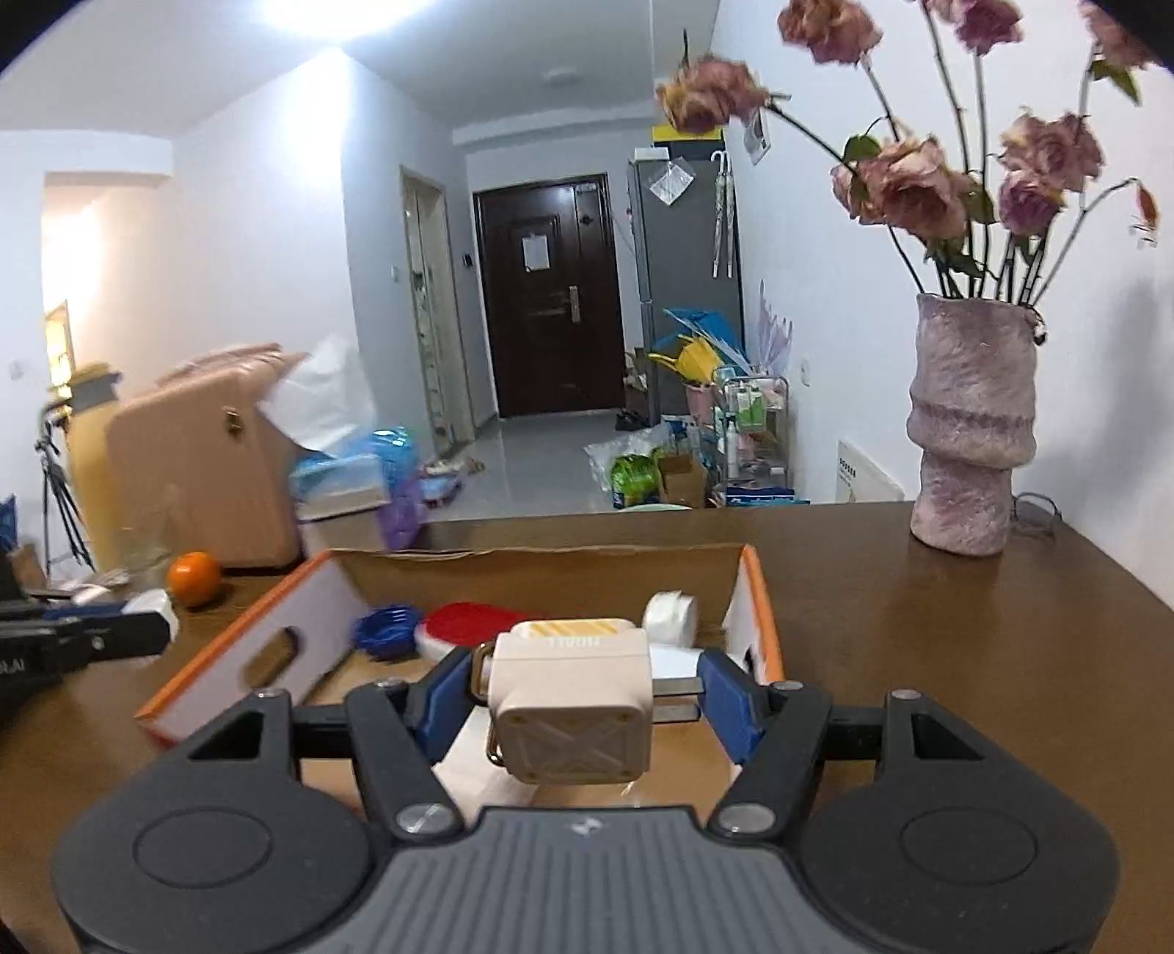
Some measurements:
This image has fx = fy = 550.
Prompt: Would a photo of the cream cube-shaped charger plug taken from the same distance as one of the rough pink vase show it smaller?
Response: yes

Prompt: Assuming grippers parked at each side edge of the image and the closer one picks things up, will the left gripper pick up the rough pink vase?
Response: no

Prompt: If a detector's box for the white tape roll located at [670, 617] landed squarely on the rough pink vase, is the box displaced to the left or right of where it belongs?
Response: right

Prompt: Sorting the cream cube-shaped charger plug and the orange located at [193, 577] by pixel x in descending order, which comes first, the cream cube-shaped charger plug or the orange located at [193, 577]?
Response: the cream cube-shaped charger plug

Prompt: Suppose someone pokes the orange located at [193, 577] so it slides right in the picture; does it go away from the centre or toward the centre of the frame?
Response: toward the centre

